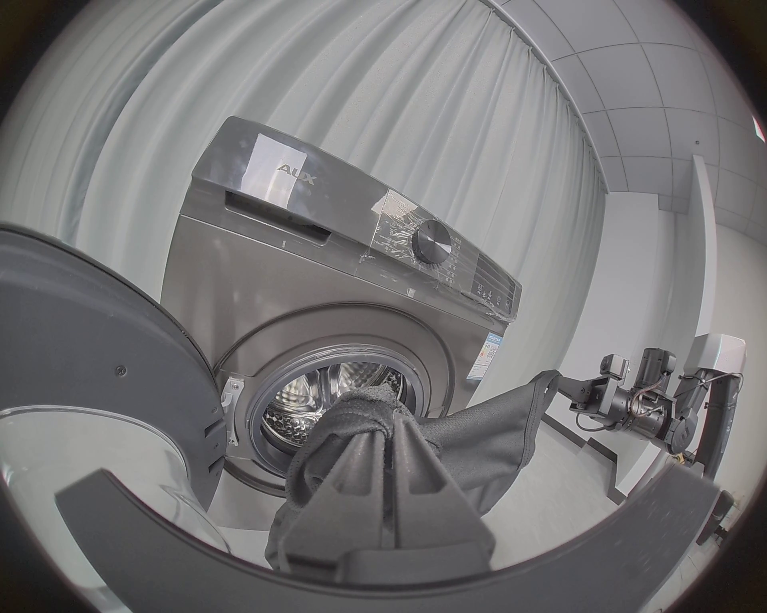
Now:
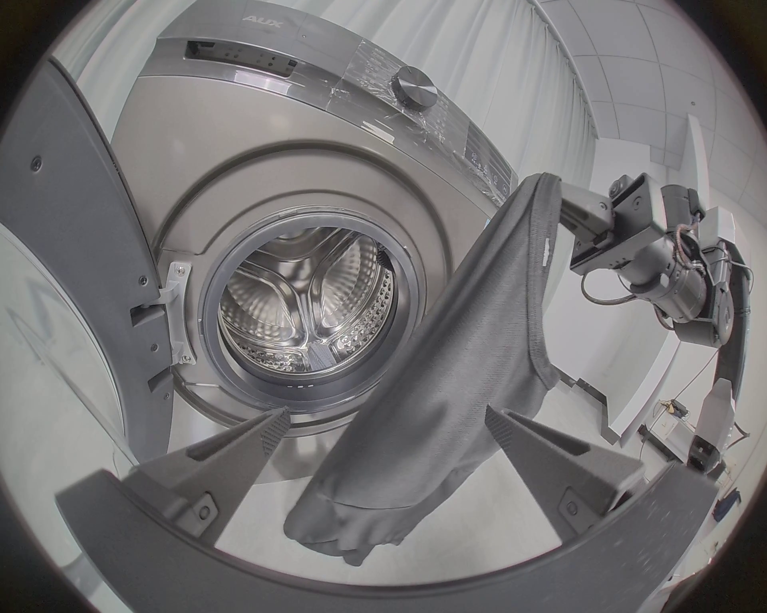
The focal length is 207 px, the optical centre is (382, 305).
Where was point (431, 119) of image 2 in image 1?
[443, 267]
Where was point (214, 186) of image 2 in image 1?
[266, 332]
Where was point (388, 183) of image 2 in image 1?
[404, 324]
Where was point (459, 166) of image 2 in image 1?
[465, 300]
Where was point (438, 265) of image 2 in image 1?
[443, 377]
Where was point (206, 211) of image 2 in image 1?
[259, 349]
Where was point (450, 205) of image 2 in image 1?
[455, 332]
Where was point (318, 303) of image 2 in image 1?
[334, 380]
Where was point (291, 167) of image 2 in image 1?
[328, 319]
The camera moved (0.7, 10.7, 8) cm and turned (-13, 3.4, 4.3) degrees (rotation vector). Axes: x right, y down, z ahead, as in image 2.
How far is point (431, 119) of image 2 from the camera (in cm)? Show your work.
Same point in image 1: (443, 267)
Lens distortion: too large to triangulate
Depth ≈ 20.3 cm
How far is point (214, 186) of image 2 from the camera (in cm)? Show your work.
Same point in image 1: (266, 332)
Lens distortion: too large to triangulate
Depth ≈ 14.8 cm
